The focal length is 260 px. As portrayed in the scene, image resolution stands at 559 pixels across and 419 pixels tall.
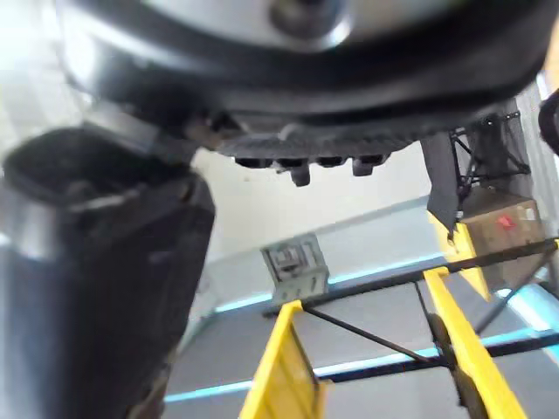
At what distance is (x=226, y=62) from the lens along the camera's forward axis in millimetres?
47

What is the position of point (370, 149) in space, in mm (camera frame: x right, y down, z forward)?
(24, -18, 74)

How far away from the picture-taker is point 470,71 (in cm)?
4.8

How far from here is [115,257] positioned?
4.7 cm

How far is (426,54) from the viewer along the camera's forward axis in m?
0.05

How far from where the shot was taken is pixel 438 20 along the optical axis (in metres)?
0.04

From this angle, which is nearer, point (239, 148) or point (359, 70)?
point (359, 70)

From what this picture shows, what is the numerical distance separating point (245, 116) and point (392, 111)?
30mm

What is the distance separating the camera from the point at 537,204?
54.22 inches

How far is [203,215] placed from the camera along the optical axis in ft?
0.20

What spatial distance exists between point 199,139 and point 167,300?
3.6 centimetres

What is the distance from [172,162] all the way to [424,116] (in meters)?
0.05

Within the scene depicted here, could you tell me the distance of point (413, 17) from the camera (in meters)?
0.04

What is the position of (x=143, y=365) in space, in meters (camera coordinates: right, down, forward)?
(-0.031, 0.033, 0.058)

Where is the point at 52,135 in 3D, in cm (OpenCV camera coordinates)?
(-4.1, -1.4, 4.6)

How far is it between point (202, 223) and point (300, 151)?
0.107 feet

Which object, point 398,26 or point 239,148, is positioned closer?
point 398,26

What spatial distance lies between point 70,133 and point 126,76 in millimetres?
15

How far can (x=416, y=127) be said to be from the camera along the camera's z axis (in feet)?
0.19

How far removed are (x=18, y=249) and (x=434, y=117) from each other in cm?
8.0
